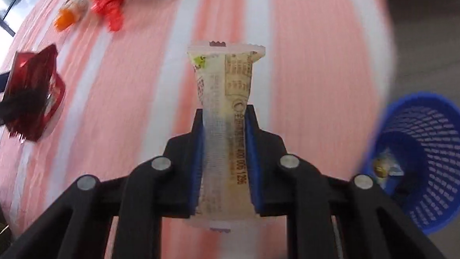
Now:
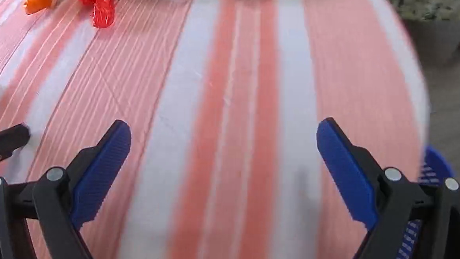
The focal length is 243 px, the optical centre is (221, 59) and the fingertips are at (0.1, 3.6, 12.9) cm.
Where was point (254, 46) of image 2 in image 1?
[225, 24]
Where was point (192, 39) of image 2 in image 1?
[179, 29]
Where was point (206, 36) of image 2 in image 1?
[189, 24]
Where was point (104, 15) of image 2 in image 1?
[115, 21]
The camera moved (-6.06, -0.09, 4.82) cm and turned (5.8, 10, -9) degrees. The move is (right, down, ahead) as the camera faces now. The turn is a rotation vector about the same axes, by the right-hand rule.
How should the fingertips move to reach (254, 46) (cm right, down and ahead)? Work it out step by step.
Match in image 1: (225, 24)
Lens distortion: small
Corrected for the turn = (225, 24) rotated by (-5.8, -10, 9) degrees = (186, 46)
Disparity in x = 186 - 254 = -68 px
Pixels from centre = 186 - 221 = -35 px
Depth = (focal length * move right - pixels from centre * move ahead) / disparity = (243 * (-6.06) - (-35) * 4.82) / (-68) = (-1472.58 - (-168.7)) / (-68) = -1303.88 / (-68) = 19.2 cm
Right of the camera = (x - centre x) * depth / focal length = (254 - 221) * 19.2 / 243 = 2.6 cm
Down from the camera = (y - centre y) * depth / focal length = (46 - 59) * 19.2 / 243 = -1.0 cm
Offset = (right, down, depth) - fingertips = (2.6, -1.0, 19.2) - (0.1, 3.6, 12.9) = (2.5, -4.6, 6.3) cm
Is that point where the fingertips would close? no
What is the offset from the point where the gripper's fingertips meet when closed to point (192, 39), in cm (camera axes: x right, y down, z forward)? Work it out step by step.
Match in image 1: (179, 29)
Lens distortion: small
Corrected for the turn = (179, 29) rotated by (-5.8, -10, 9) degrees = (138, 43)
Disparity in x = 138 - 192 = -54 px
Pixels from centre = 138 - 221 = -83 px
Depth = (focal length * move right - pixels from centre * move ahead) / disparity = (243 * (-6.06) - (-83) * 4.82) / (-54) = (-1472.58 - (-400.06)) / (-54) = -1072.52 / (-54) = 19.9 cm
Right of the camera = (x - centre x) * depth / focal length = (192 - 221) * 19.9 / 243 = -2.4 cm
Down from the camera = (y - centre y) * depth / focal length = (39 - 59) * 19.9 / 243 = -1.6 cm
Offset = (right, down, depth) - fingertips = (-2.4, -1.6, 19.9) - (0.1, 3.6, 12.9) = (-2.5, -5.2, 7.0) cm
Is that point where the fingertips would close? no
